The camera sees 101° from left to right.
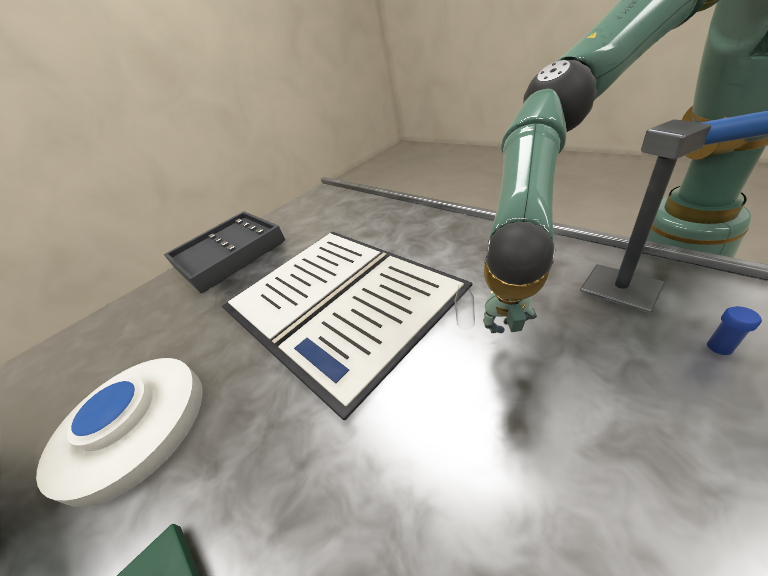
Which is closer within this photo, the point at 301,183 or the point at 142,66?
the point at 142,66

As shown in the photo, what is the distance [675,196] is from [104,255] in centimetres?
316.1

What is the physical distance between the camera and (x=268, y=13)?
101.45 inches

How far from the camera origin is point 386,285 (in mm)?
646

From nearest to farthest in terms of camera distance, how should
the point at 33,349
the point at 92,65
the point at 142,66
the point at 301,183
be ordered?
the point at 33,349 < the point at 92,65 < the point at 142,66 < the point at 301,183

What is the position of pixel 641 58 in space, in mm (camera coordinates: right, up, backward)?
(1780, 1587, -2204)

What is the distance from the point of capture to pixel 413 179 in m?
3.095

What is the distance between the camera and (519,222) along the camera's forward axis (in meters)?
0.324

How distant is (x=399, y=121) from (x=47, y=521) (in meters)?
4.278

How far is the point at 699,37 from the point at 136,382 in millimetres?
3262

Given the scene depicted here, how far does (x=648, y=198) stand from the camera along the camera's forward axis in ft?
1.392

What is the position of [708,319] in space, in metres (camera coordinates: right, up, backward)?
(0.466, -0.045, -0.458)

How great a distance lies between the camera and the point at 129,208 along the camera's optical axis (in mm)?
2361

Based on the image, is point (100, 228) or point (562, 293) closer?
point (562, 293)

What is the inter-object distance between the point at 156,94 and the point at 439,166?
2.369 meters

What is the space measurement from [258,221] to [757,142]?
1098 millimetres

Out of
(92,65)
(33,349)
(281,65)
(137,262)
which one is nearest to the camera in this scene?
(33,349)

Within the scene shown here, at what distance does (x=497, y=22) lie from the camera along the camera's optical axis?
8.682 feet

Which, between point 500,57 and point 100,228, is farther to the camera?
point 500,57

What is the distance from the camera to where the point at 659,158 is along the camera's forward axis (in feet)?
1.293

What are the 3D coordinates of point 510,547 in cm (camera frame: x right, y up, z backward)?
(12.7, -26.0, -31.9)

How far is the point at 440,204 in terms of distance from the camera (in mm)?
856

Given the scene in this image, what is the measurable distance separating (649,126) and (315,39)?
2.865 m
